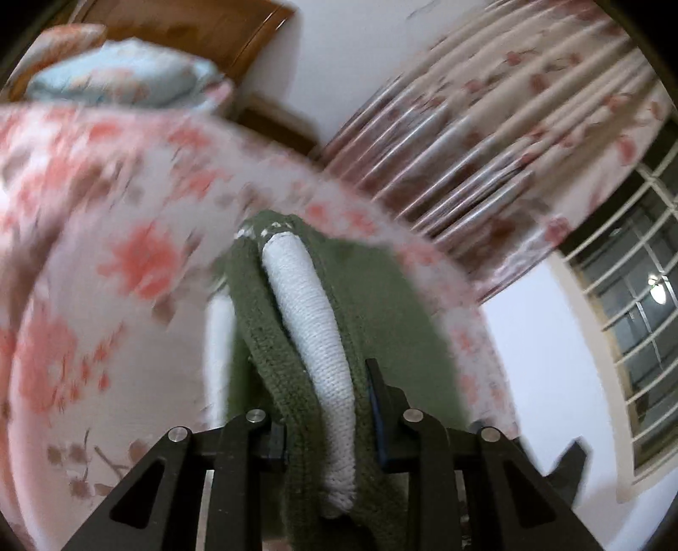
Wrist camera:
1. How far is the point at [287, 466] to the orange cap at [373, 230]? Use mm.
not found
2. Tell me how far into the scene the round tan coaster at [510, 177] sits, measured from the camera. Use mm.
not visible
